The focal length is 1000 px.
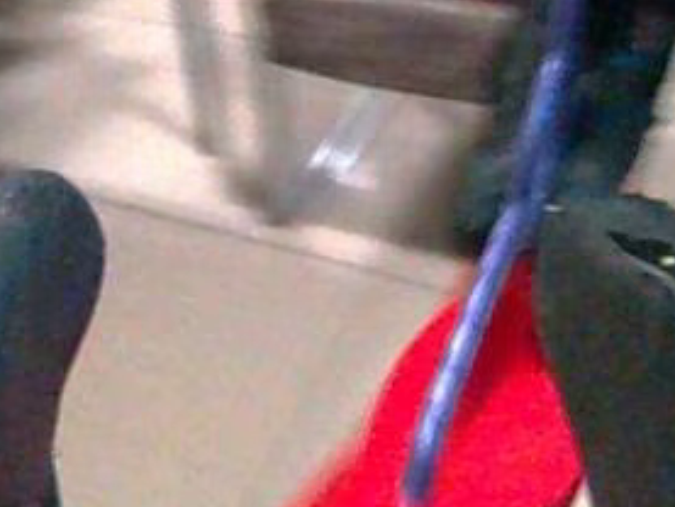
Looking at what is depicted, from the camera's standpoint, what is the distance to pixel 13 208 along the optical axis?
0.276ft

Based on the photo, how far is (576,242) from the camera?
9.6 centimetres

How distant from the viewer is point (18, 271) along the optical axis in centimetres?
7.5

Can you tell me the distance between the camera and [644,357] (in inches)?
3.18

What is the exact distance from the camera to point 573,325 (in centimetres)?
9.4

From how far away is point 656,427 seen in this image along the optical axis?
0.257 ft

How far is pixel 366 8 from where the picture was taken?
1.122m
